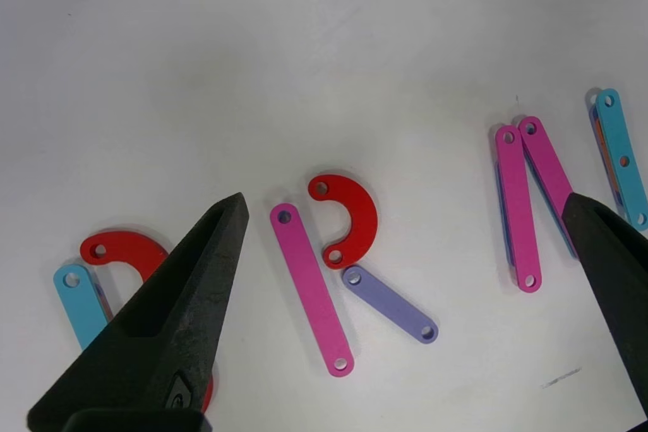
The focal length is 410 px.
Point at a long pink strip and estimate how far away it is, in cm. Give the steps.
Position in the image: (508, 136)
Endpoints: (505, 125), (529, 292)
Apparent span = sqrt((529 - 505)**2 + (292 - 125)**2) = 169 px
True span ~ 13.0 cm
Distance from the camera = focal length * true span / apparent span = 410 * 13.0 / 169 = 31.5 cm
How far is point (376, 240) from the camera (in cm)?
30.4
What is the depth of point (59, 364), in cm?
27.0
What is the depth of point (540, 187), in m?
0.325
